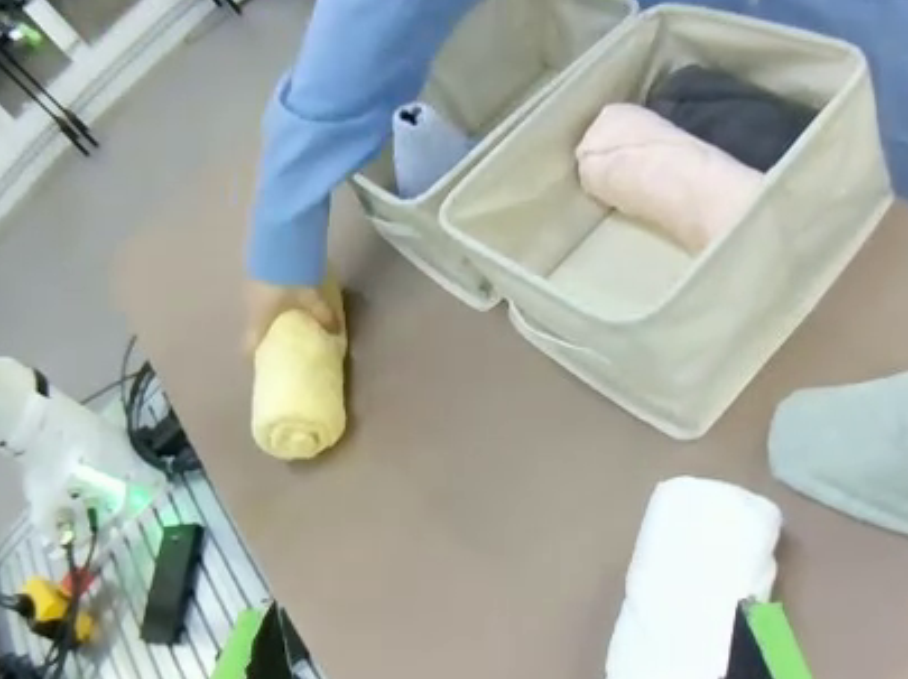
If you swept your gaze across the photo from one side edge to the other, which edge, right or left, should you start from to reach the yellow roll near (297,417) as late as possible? right
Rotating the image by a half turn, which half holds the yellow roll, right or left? right
